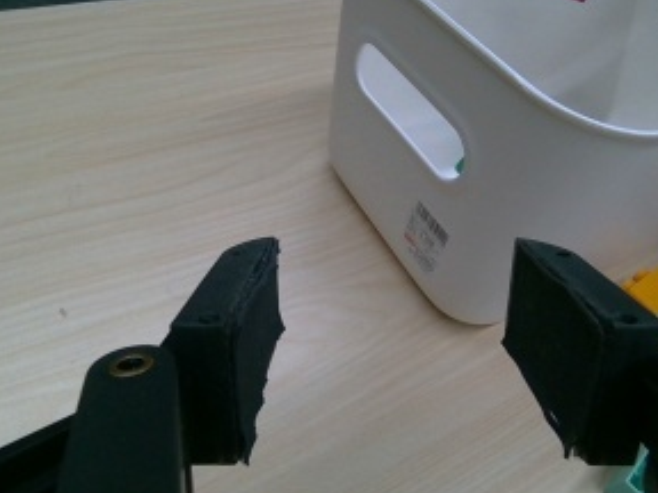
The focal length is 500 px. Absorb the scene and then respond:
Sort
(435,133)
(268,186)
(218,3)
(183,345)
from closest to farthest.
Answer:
(183,345) < (268,186) < (435,133) < (218,3)

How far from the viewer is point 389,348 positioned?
260mm

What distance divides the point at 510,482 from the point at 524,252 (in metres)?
0.176

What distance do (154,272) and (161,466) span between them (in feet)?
0.764

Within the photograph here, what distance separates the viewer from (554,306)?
0.083 meters

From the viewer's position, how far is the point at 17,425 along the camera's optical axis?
0.718 ft

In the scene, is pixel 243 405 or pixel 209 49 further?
pixel 209 49

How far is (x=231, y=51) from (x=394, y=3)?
23.5 cm

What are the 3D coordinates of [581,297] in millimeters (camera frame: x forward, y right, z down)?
(76, 40, 8)

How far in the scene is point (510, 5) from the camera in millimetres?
332

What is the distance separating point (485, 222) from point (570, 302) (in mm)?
130

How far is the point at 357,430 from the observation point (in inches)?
9.15

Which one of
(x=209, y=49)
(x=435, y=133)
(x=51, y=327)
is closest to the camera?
(x=51, y=327)

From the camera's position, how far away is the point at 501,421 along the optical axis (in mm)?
242

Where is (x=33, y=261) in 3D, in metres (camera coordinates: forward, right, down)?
(0.270, -0.157, 0.008)

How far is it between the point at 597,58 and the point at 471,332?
0.263 metres

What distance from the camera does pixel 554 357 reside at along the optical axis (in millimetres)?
83

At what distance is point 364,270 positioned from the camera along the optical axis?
0.948 ft

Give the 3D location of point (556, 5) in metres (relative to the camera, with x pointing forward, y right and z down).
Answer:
(0.351, 0.165, -0.174)

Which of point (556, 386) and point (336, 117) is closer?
point (556, 386)

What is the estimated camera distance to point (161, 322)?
0.837 feet

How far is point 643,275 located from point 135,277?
0.282m

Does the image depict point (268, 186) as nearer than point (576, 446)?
No
